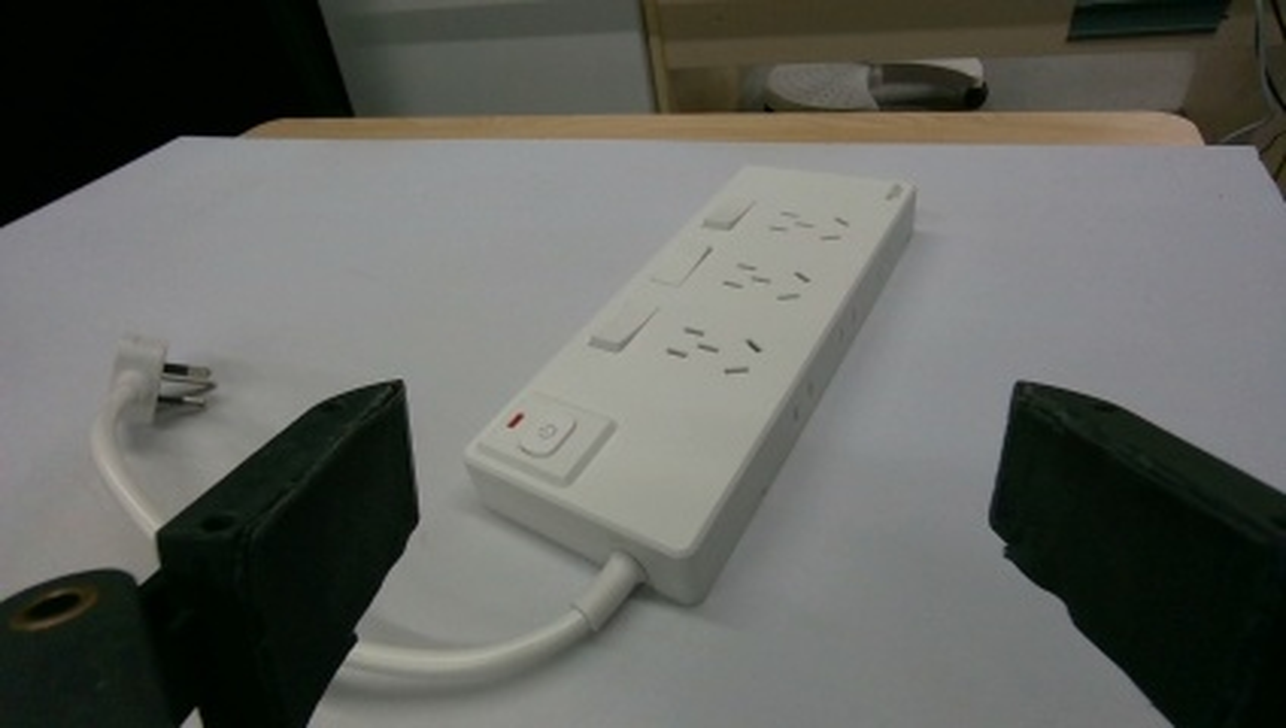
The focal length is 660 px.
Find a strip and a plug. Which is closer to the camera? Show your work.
Strip: pixel (729, 326), depth ≈ 24.0 cm
Plug: pixel (153, 371), depth ≈ 26.9 cm
Depths: 24.0 < 26.9
Closer to the camera: strip
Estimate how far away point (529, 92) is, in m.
1.57
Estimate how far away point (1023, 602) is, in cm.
17.3
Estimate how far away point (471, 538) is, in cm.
21.6
